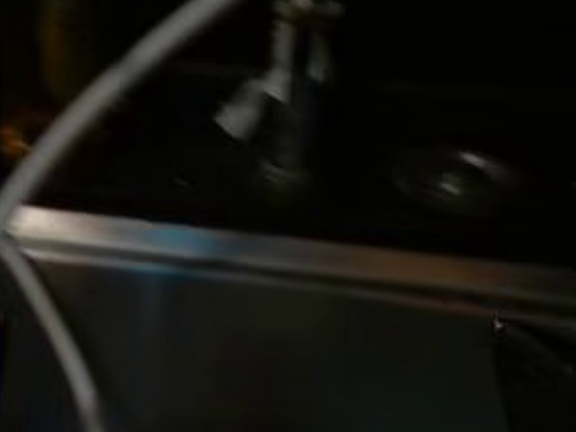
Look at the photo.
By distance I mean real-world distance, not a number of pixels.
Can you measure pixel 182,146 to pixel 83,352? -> 14.7 centimeters.
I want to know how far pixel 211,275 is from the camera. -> 45.2 centimeters.
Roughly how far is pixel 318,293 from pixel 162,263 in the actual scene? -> 8.8 centimeters.
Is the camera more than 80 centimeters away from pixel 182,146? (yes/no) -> No.
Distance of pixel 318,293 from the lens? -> 45.5 centimeters.
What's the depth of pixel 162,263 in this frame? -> 45.1 centimeters.
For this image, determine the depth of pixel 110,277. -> 45.3 centimeters.
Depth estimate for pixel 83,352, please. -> 46.6 centimeters.
